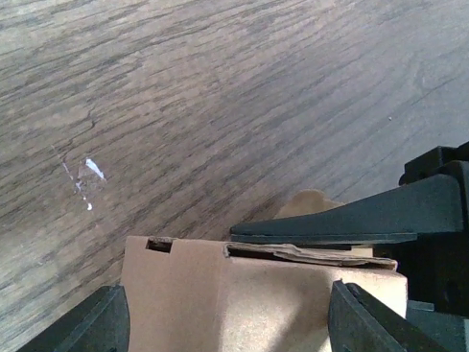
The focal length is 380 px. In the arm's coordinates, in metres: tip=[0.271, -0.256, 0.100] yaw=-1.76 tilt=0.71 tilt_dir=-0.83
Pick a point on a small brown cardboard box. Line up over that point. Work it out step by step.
Small brown cardboard box: pixel (229, 317)
Going straight down, the gripper lands at: (228, 307)
Gap right in the picture ≈ -0.003 m
Gap up in the picture ≈ -0.001 m
Picture right, in the arm's axes = (cos(yaw), sin(yaw)) = (cos(-1.76), sin(-1.76)) = (-0.188, -0.982)
Picture up, in the arm's axes = (-sin(yaw), cos(yaw)) = (0.982, -0.188)
Move = gap right · picture right + gap up · picture up = -0.003 · (-0.188, -0.982) + (-0.001) · (0.982, -0.188) = (0.000, 0.003) m
Goal = tip + move = (0.271, -0.256) + (0.000, 0.003) = (0.271, -0.253) m
Distance to move = √(0.000² + 0.003²) = 0.003 m
Lined up to begin with (within 0.02 m)? 0.003 < 0.02, so yes
